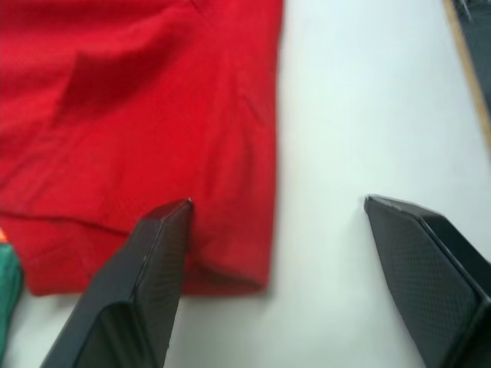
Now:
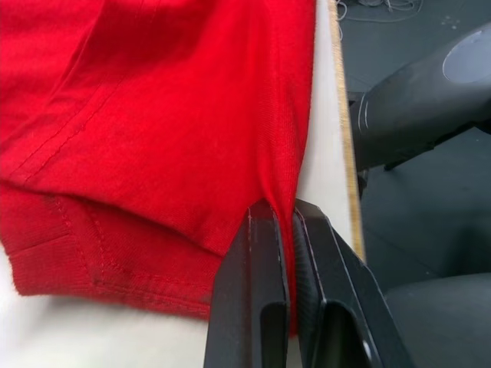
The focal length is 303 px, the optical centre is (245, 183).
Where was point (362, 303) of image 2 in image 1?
on the gripper
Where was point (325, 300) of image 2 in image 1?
on the gripper
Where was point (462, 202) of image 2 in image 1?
out of view
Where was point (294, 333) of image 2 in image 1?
on the gripper
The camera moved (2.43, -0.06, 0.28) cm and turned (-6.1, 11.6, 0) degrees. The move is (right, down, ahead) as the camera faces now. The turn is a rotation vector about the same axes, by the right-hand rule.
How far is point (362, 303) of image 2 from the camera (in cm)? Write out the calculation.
Match in image 1: it moves with the camera, so can't triangulate
Depth by eye ≈ 5.9 cm
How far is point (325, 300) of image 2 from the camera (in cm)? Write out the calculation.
Match in image 1: it moves with the camera, so can't triangulate
Depth by eye ≈ 5.8 cm
